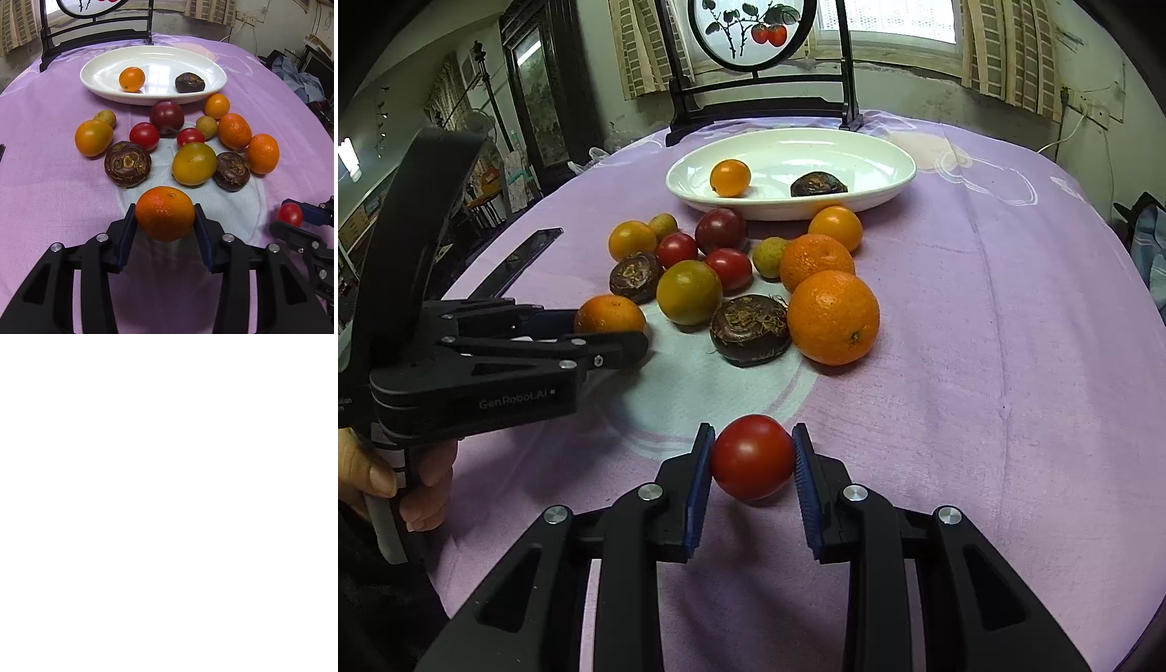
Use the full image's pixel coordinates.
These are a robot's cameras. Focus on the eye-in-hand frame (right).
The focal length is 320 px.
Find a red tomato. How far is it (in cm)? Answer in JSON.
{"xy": [752, 454], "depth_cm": 10.0}
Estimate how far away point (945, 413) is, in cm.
13.1
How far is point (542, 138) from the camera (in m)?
1.175
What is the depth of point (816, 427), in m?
0.140
